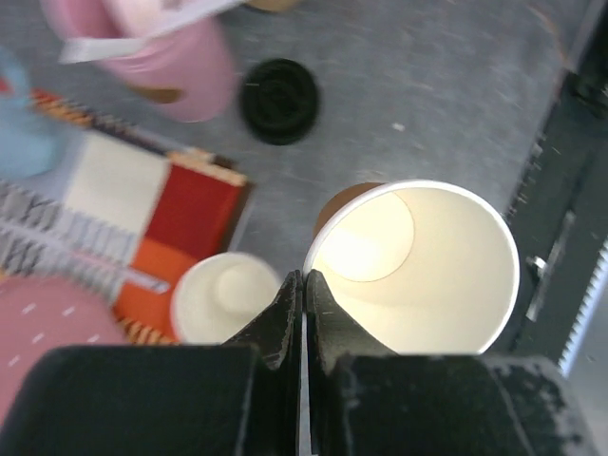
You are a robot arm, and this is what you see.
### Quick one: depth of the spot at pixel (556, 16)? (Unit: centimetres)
The spot at pixel (556, 16) sits about 42.1 cm away.

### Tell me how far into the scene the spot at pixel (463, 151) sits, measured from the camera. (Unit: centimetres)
42.0 cm or so.

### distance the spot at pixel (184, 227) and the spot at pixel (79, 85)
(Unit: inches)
Approximately 8.0 in.

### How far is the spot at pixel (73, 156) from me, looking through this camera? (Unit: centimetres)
I'd estimate 41.3 cm.

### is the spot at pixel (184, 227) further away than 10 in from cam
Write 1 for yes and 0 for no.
1

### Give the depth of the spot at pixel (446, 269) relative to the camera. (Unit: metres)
Looks like 0.188 m.

